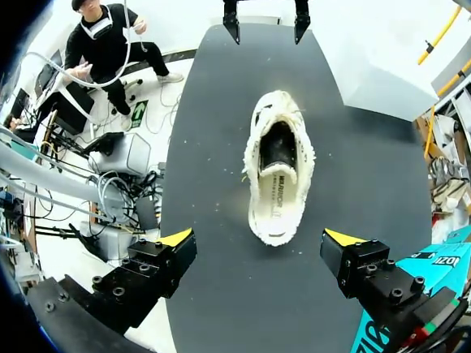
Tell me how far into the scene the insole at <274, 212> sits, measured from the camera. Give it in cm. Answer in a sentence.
The insole at <274, 212> is at a depth of 25.5 centimeters.

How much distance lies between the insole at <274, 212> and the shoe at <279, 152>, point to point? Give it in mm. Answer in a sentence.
The 3D distance between the insole at <274, 212> and the shoe at <279, 152> comes to 90 millimeters.

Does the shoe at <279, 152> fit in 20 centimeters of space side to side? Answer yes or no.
yes

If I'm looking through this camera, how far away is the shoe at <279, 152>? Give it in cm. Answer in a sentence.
The shoe at <279, 152> sits 23.3 centimeters from the camera.

